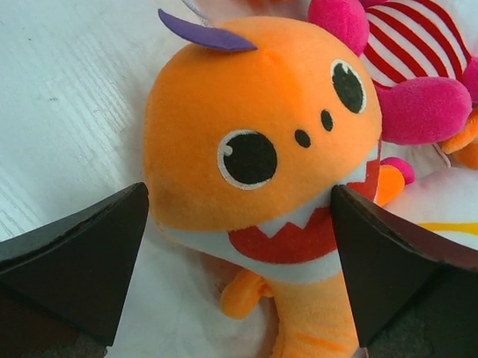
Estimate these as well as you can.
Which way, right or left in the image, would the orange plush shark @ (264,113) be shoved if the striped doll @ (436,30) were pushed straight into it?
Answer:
left
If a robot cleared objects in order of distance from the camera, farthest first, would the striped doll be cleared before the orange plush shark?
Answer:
yes
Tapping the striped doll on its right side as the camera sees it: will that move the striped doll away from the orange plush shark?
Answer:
no
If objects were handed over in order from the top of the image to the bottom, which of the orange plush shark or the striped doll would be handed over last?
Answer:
the orange plush shark
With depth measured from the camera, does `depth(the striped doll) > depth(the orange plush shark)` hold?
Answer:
yes
